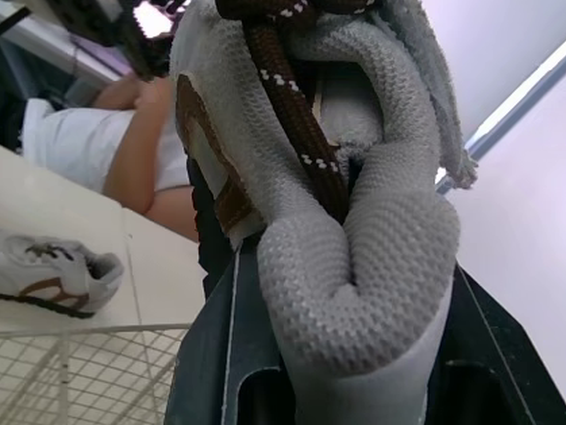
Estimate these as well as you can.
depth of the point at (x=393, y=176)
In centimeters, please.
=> approx. 6.9cm
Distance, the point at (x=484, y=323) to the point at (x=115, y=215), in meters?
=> approx. 0.761m
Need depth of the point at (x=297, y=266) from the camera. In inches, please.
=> approx. 2.4in
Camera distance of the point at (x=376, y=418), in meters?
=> approx. 0.061m
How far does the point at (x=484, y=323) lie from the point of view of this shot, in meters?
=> approx. 0.068m
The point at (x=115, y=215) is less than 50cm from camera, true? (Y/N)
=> N
